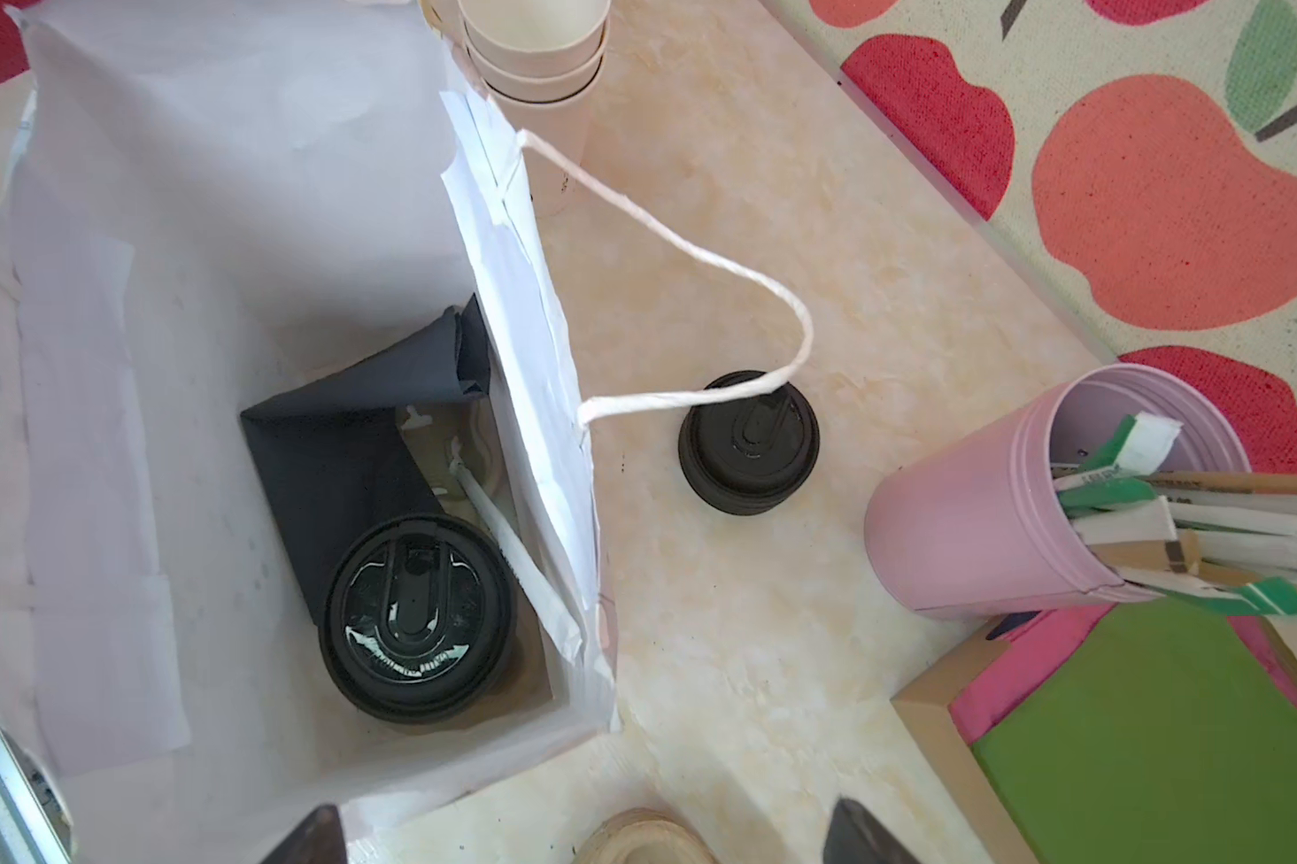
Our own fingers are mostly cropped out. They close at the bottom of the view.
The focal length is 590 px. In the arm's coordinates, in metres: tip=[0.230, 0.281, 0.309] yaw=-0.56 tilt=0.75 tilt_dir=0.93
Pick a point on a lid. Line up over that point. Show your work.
Lid: pixel (749, 441)
Where the gripper would land: (545, 715)
Offset right in the image ≈ 0.131 m
Offset up in the image ≈ 0.159 m
Image right, in the arm's axes = (cos(yaw), sin(yaw)) = (cos(-0.56), sin(-0.56)) = (0.847, -0.531)
Image up, in the arm's axes = (-sin(yaw), cos(yaw)) = (0.531, 0.847)
Move = offset right × image right + offset up × image up = 0.131 × (0.847, -0.531) + 0.159 × (0.531, 0.847) = (0.195, 0.065) m
Goal = tip + move = (0.230, 0.281) + (0.195, 0.065) = (0.425, 0.346) m
Length of the move = √(0.195² + 0.065²) = 0.206 m
Lined up already (within 0.02 m)? 0.206 ≥ 0.02, so no
